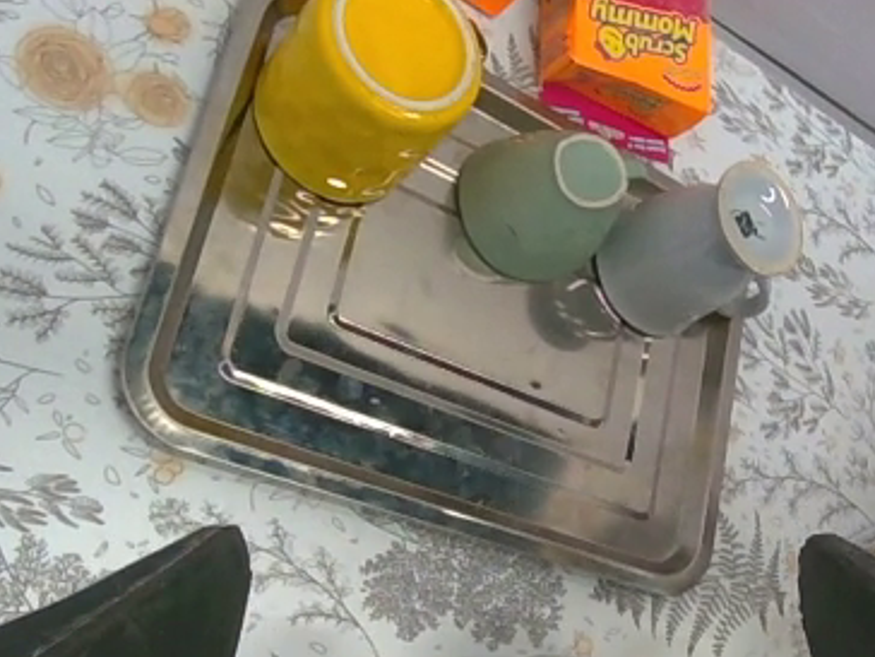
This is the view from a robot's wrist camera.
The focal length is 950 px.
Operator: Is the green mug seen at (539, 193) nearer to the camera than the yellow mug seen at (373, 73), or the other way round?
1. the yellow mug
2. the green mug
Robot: 1
